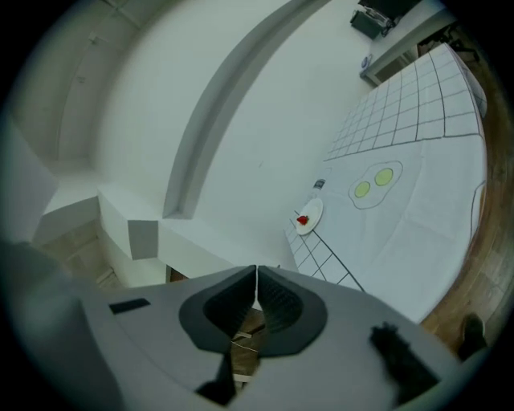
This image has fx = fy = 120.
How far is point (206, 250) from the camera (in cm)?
68.7
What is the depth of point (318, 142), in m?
0.57
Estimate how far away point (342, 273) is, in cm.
19.7
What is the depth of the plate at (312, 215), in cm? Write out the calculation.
Actual size ≈ 16.1 cm
Opposite edges: (300, 234), (318, 198)
Size in pixels = sqrt((318 - 300)^2 + (234 - 198)^2) = 40 px
Distance = focal length * actual size / size in pixels = 120 * 16.1 / 40 = 48.3 cm
